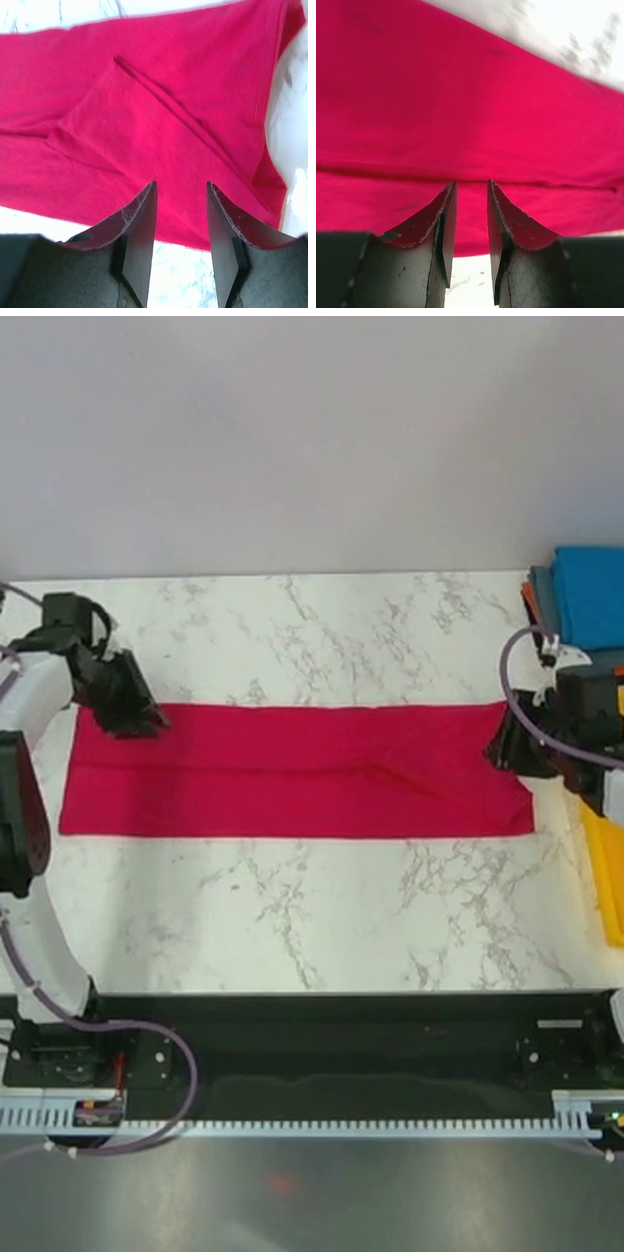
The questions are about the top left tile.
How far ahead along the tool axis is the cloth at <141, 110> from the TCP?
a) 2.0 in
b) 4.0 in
b
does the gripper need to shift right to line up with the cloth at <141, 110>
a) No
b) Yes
a
